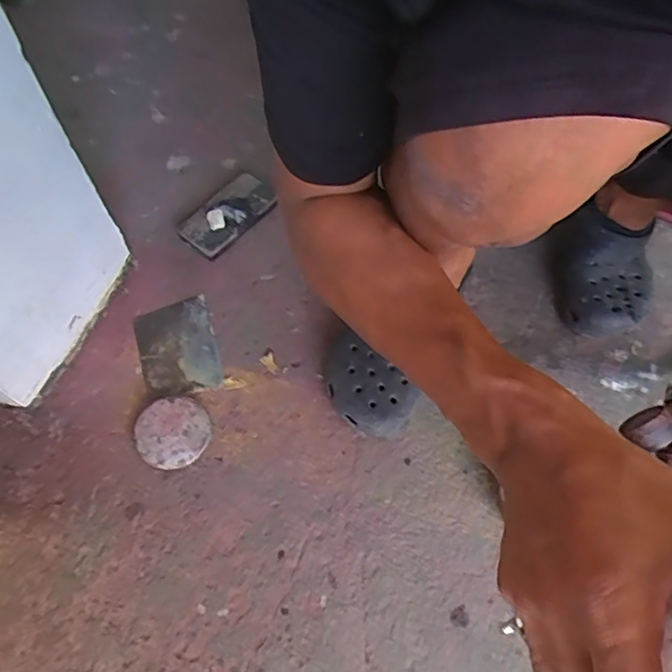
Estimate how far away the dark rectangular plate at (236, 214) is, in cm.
71.1
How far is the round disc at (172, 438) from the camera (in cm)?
59.2
